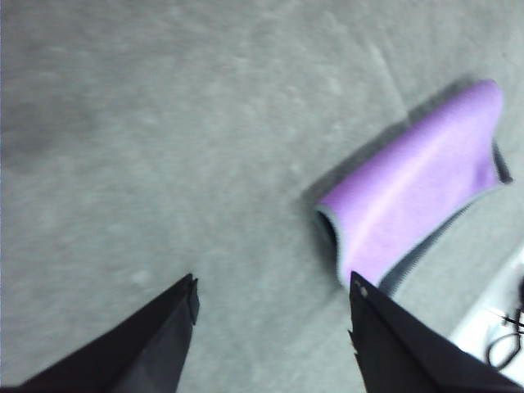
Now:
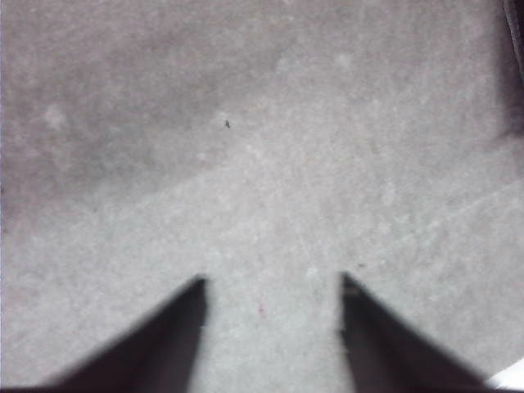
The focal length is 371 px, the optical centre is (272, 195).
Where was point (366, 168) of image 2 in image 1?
[232, 363]
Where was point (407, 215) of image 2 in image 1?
[272, 379]
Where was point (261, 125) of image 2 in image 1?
hidden
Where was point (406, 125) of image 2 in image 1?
[257, 320]
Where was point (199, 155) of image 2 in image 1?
out of view
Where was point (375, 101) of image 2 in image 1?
[229, 314]
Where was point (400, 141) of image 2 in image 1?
[255, 332]
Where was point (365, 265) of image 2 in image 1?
out of view
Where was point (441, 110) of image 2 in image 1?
[282, 298]
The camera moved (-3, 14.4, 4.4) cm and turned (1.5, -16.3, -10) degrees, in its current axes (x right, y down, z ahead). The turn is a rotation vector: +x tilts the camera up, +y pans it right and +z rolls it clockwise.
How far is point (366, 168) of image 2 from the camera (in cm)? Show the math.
Same point in image 1: (232, 363)
Lens distortion: small
With the camera's turn undone = (232, 363) rotated by (-1.5, 16.3, 10) degrees = (308, 374)
Parallax in y = 374 - 168 = 206 px
Pixels from centre = 374 - 195 = 179 px
Depth = (focal length * move down - pixels from centre * move ahead) / parallax = (371 * 14.4 - 179 * 4.4) / 206 = (5342.4 - 787.6) / 206 = 4554.8 / 206 = 22.1 cm
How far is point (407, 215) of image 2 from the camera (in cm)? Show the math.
Same point in image 1: (272, 379)
Lens distortion: small
With the camera's turn undone = (272, 379) rotated by (-1.5, 16.3, 10) degrees = (346, 403)
Parallax in y = 403 - 215 = 188 px
Pixels from centre = 403 - 195 = 208 px
Depth = (focal length * move down - pixels from centre * move ahead) / parallax = (371 * 14.4 - 208 * 4.4) / 188 = (5342.4 - 915.2) / 188 = 4427.2 / 188 = 23.5 cm
